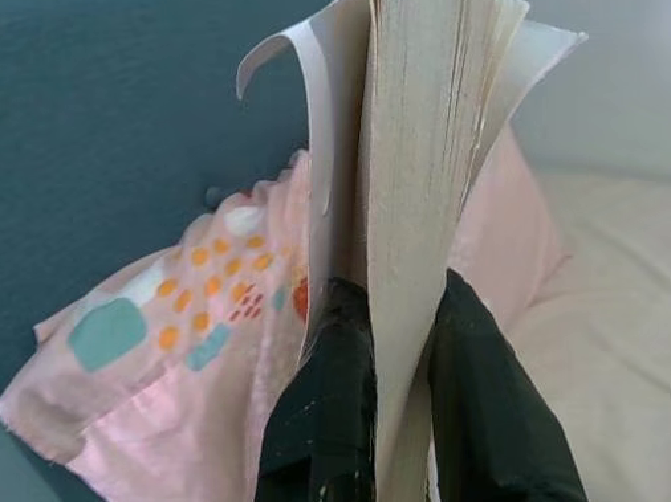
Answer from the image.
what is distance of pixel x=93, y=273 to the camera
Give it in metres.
0.433 metres

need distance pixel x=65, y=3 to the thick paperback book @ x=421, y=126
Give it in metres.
0.392 metres

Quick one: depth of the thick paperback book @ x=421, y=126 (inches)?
3.4 inches

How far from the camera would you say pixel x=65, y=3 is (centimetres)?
38.1 centimetres

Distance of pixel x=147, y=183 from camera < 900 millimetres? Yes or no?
yes

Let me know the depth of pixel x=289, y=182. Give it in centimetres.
46.5 centimetres

